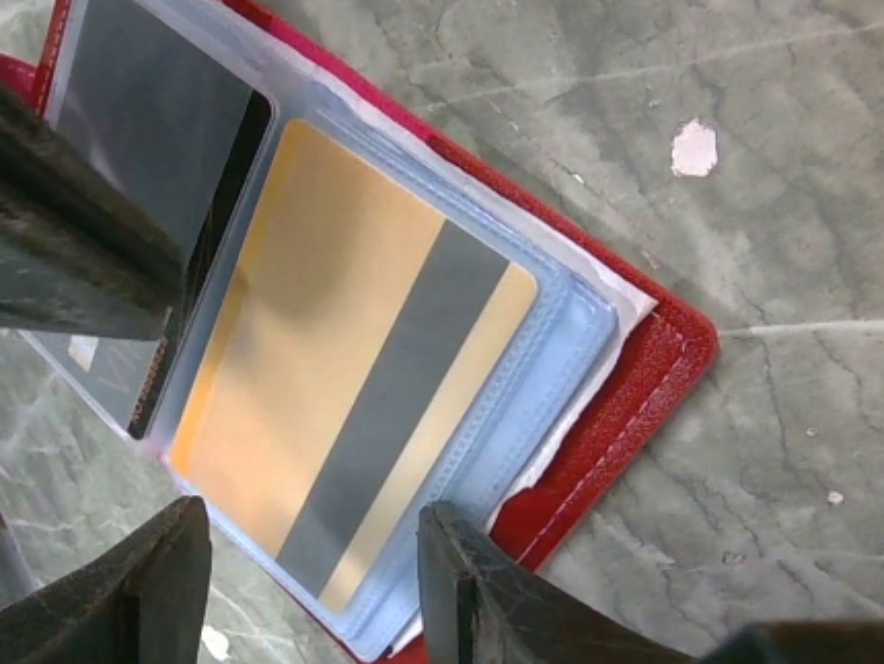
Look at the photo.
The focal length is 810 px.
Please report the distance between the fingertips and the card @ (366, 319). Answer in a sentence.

Right now, the card @ (366, 319) is 35 mm from the gripper tips.

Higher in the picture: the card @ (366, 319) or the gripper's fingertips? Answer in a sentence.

In the picture, the card @ (366, 319) appears higher than the gripper's fingertips.

